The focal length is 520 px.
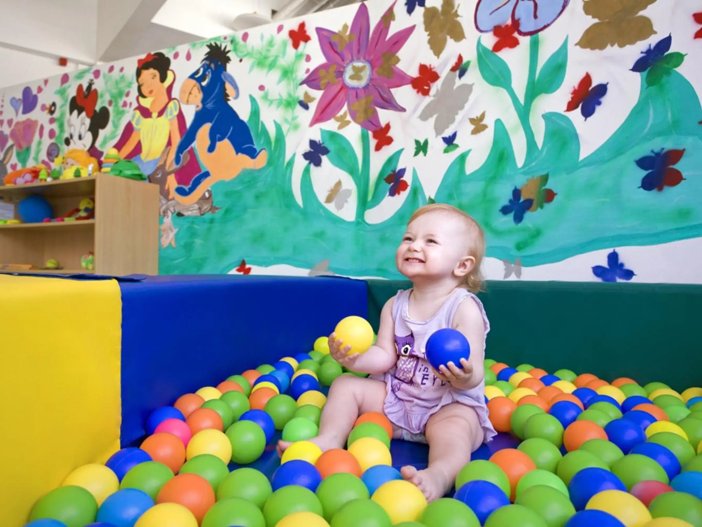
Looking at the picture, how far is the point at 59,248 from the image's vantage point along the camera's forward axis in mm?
3723

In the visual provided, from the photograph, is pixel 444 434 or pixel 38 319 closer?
pixel 38 319

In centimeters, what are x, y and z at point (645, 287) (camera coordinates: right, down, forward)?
(89, 7, 160)

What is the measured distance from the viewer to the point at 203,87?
3000 mm

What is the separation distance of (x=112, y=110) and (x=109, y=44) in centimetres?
198

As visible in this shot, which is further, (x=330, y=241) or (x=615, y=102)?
(x=330, y=241)

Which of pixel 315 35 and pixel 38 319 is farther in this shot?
pixel 315 35

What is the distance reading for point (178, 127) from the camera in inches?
122

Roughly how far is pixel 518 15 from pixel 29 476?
2249 mm

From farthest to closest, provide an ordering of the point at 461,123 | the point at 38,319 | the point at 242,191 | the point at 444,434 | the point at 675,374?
the point at 242,191 → the point at 461,123 → the point at 675,374 → the point at 444,434 → the point at 38,319

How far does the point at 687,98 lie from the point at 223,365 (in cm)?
179

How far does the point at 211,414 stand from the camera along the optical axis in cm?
115

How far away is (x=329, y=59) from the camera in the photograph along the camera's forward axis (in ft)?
8.63

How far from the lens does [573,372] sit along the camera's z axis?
1.68m

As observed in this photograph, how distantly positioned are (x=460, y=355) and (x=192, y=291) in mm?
668

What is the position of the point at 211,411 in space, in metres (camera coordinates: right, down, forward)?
(-0.31, 0.33, 1.16)

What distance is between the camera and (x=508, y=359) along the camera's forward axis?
1.83 m

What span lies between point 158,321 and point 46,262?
317cm

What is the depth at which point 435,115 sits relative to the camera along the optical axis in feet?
7.70

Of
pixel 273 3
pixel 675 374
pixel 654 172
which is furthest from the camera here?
pixel 273 3

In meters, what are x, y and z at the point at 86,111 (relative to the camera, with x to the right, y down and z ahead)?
(-1.79, -1.03, 3.50)

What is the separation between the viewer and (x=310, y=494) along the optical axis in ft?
2.58

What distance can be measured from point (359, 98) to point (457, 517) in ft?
7.06
